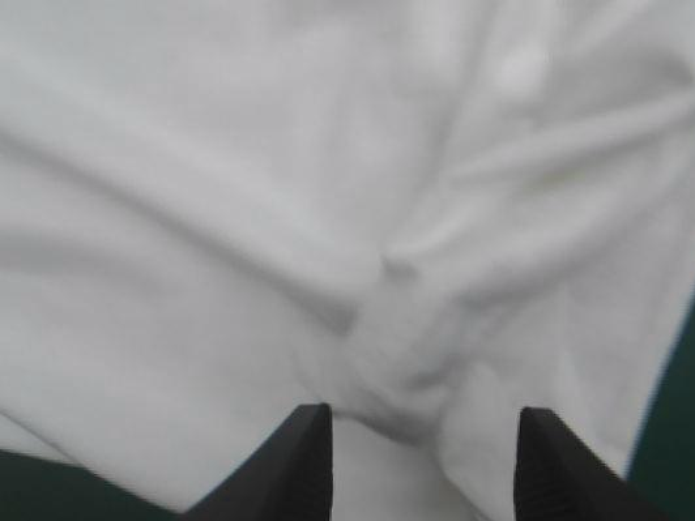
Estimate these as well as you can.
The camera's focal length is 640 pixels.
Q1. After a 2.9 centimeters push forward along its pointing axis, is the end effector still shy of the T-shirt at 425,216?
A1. yes

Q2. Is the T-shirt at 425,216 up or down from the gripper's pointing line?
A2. up

